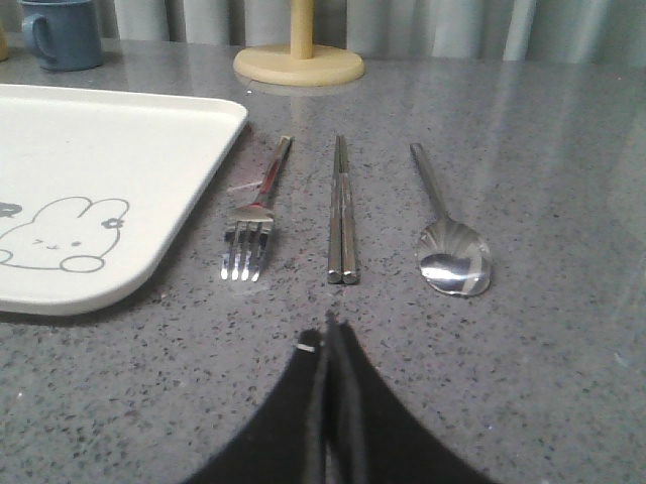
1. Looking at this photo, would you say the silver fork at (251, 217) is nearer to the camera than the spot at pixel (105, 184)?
yes
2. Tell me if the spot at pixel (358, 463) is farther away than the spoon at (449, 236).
no
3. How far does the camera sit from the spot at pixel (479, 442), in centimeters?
16.7 centimeters
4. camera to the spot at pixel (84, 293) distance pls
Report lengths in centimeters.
20.1 centimeters
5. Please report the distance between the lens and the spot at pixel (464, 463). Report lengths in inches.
2.6 inches
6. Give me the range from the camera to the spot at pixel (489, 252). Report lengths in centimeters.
25.2 centimeters
